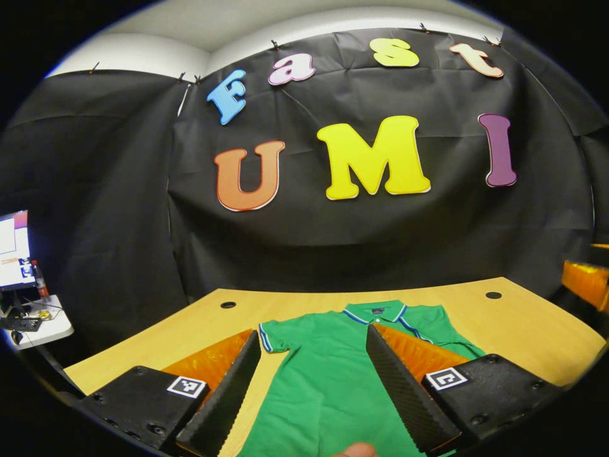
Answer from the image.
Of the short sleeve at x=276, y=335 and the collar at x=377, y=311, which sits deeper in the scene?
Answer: the collar
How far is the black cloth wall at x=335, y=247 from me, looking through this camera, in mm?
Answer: 660 millimetres
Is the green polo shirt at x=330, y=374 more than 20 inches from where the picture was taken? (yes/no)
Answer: no
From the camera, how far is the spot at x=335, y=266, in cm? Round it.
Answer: 67 centimetres
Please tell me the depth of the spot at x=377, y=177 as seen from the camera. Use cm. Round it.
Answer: 59 centimetres
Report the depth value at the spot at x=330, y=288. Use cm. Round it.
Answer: 68 centimetres
